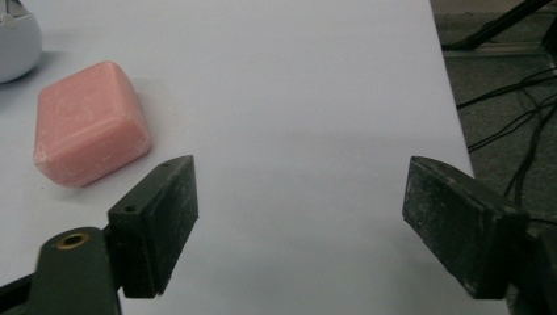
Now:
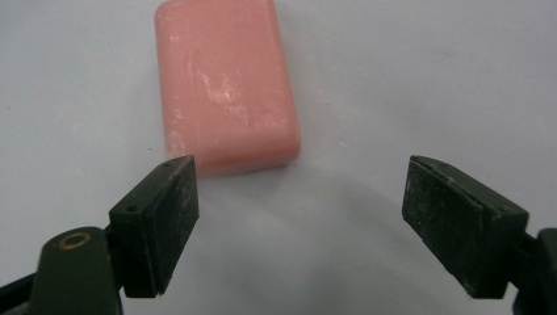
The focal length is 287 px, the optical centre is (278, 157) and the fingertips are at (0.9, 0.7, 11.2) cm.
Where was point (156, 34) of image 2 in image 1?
[38, 102]
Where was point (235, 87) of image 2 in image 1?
[84, 106]
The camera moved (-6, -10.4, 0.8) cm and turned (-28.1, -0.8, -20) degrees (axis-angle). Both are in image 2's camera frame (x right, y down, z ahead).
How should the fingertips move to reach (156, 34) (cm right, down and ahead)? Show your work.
Match in image 1: (38, 102)
Lens distortion: small
Without the rotation = (38, 102) rotated by (28.1, 0.8, 20) degrees = (33, -192)
Disparity in y = -192 - 34 = -226 px
Pixels from centre = -192 - 157 = -349 px
Depth = (focal length × move down - pixels from centre × move ahead) / disparity = (287 × (-10.4) - (-349) × 0.8) / (-226) = (-2984.8 - (-279.2)) / (-226) = -2705.6 / (-226) = 12.0 cm
Right of the camera = (x - centre x) × depth / focal length = (156 - 278) × 12.0 / 287 = -5.1 cm
Down from the camera = (y - centre y) × depth / focal length = (34 - 157) × 12.0 / 287 = -5.1 cm
From the fingertips = (right, down, depth) - fingertips = (-5.1, -5.1, 12.0) - (0.9, 0.7, 11.2) = (-6.0, -5.8, 0.8) cm
Between the fingers? no
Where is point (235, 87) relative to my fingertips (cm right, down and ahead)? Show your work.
Match in image 1: (84, 106)
Lens distortion: small
Without the rotation = (84, 106) rotated by (28.1, 0.8, 20) degrees = (94, -159)
Disparity in y = -159 - 87 = -246 px
Pixels from centre = -159 - 157 = -316 px
Depth = (focal length × move down - pixels from centre × move ahead) / disparity = (287 × (-10.4) - (-316) × 0.8) / (-246) = (-2984.8 - (-252.8)) / (-246) = -2732 / (-246) = 11.1 cm
Right of the camera = (x - centre x) × depth / focal length = (235 - 278) × 11.1 / 287 = -1.7 cm
Down from the camera = (y - centre y) × depth / focal length = (87 - 157) × 11.1 / 287 = -2.7 cm
From the fingertips = (right, down, depth) - fingertips = (-1.7, -2.7, 11.1) - (0.9, 0.7, 11.2) = (-2.6, -3.4, -0.1) cm
Between the fingers? no
